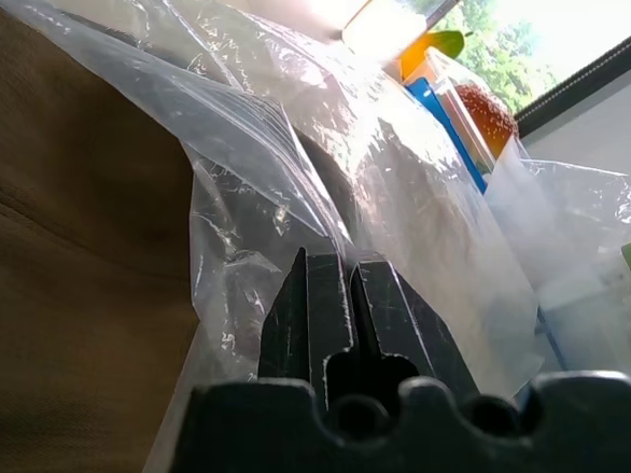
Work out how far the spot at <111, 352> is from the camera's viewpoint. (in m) Approximately 0.115 m
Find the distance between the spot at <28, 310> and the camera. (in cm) Approximately 10.5 cm
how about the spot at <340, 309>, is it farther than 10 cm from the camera No
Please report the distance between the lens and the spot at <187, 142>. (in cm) Approximately 12.5 cm
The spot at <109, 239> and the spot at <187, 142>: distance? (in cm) Approximately 3.8 cm
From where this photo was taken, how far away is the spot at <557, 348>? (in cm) Approximately 23.6 cm
